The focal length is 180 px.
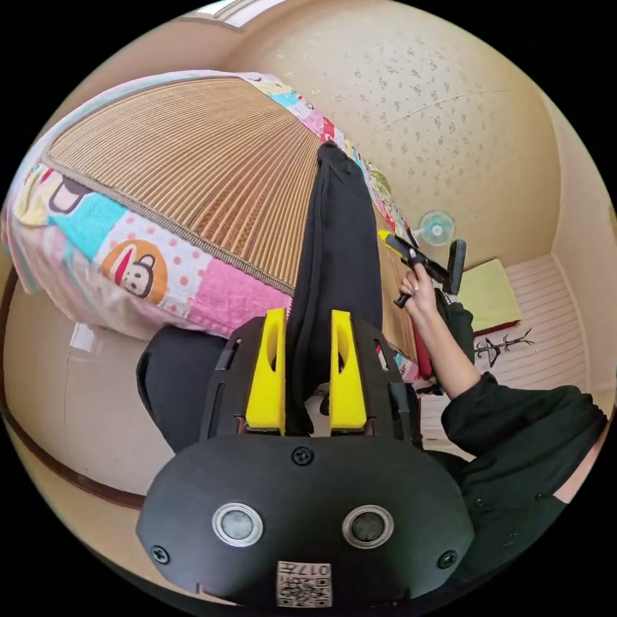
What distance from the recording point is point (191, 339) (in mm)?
228

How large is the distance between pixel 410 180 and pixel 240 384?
233.1cm

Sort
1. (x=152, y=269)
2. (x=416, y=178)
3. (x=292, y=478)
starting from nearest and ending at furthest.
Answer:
(x=292, y=478)
(x=152, y=269)
(x=416, y=178)

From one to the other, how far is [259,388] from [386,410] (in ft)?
0.176

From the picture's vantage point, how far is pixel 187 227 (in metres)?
0.202

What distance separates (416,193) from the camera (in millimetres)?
1593

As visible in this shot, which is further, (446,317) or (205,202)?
(446,317)

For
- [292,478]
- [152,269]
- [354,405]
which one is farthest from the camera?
[152,269]

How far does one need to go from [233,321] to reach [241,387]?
0.189 metres

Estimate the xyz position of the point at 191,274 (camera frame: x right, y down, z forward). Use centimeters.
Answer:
(-15.3, -5.2, 19.8)

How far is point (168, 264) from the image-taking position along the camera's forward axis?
17.9 centimetres

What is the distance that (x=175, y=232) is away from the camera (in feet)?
0.617

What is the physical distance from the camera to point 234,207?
268 mm

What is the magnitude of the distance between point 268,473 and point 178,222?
0.289m

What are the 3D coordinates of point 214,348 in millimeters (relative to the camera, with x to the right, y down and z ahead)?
(-140, 48, 239)

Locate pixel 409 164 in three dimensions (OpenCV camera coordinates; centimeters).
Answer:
(101.2, -156.0, 132.3)

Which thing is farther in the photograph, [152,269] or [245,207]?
[245,207]

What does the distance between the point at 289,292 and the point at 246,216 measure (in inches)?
6.18

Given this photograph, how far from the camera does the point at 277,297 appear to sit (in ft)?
0.947

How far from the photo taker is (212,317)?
0.735 ft

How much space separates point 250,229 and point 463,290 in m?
3.358

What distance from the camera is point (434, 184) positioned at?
144.5 centimetres

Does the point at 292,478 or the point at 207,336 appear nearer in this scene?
the point at 292,478
